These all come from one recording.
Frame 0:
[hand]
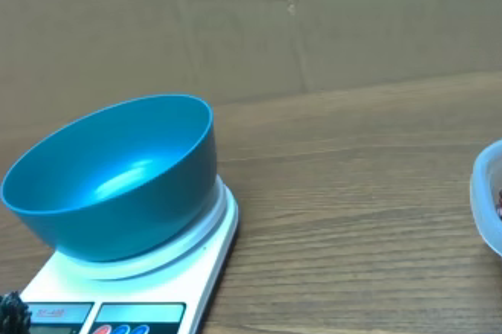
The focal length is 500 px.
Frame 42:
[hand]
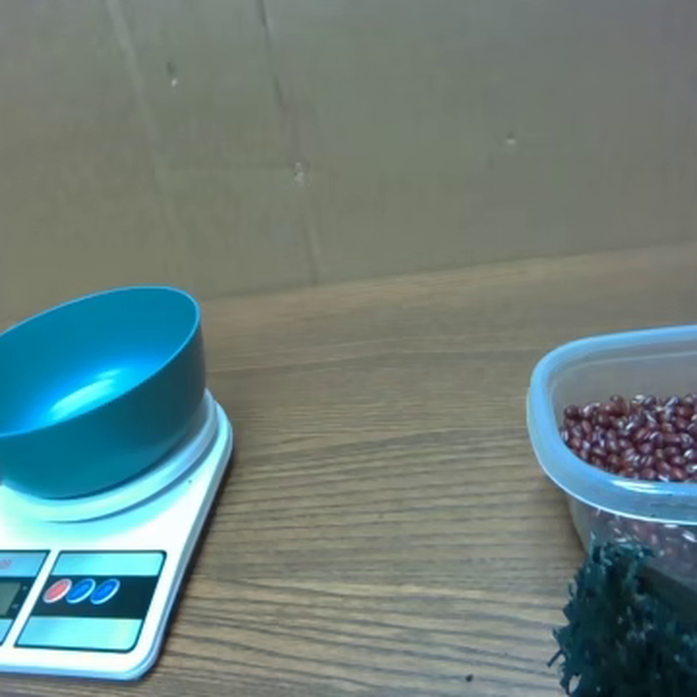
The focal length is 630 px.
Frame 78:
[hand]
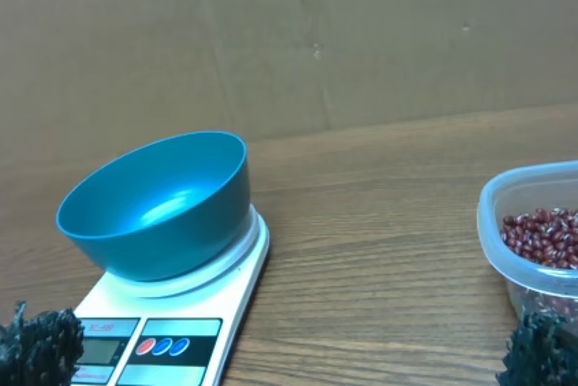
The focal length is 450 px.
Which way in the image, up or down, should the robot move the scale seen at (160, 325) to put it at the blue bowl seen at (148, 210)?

up

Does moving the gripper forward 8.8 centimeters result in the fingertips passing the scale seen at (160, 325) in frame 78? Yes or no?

no

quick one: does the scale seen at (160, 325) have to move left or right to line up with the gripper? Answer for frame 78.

right

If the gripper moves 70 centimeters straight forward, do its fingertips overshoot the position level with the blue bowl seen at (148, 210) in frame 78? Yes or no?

yes

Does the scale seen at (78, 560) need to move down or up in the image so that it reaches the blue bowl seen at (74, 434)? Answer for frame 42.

up

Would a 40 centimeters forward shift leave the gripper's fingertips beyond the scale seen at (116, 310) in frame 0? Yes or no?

yes

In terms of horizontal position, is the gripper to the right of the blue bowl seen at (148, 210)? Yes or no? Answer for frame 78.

yes

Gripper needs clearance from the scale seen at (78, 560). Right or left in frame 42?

right

